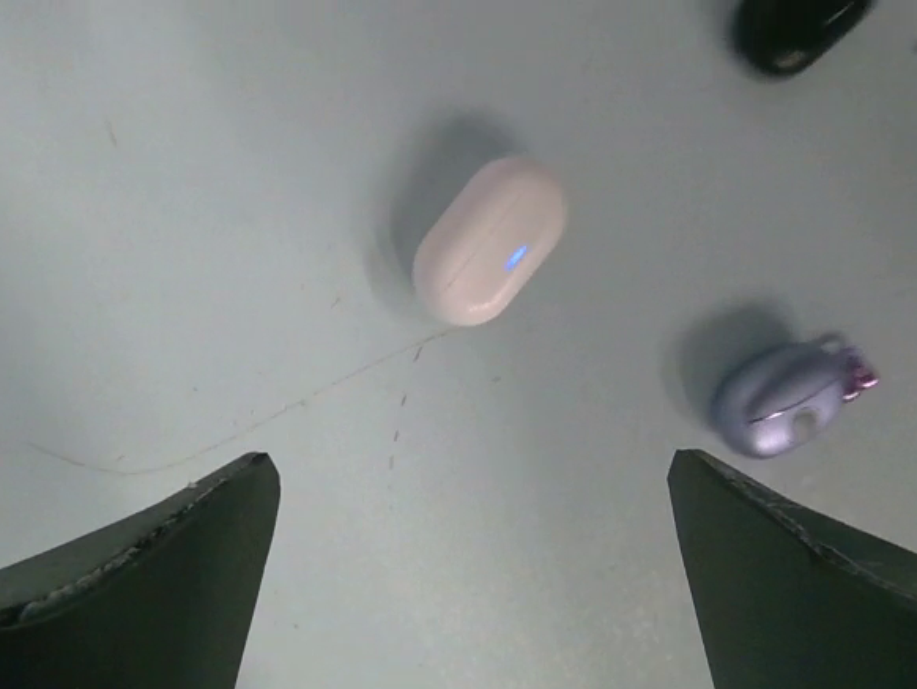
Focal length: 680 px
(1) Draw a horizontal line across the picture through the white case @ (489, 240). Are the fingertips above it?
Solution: No.
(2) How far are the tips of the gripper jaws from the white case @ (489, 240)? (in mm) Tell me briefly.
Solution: The white case @ (489, 240) is 113 mm away.
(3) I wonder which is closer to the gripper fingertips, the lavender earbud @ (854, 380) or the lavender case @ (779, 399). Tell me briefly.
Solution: the lavender case
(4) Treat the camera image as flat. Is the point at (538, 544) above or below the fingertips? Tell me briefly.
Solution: In the camera image, the point at (538, 544) is below the fingertips.
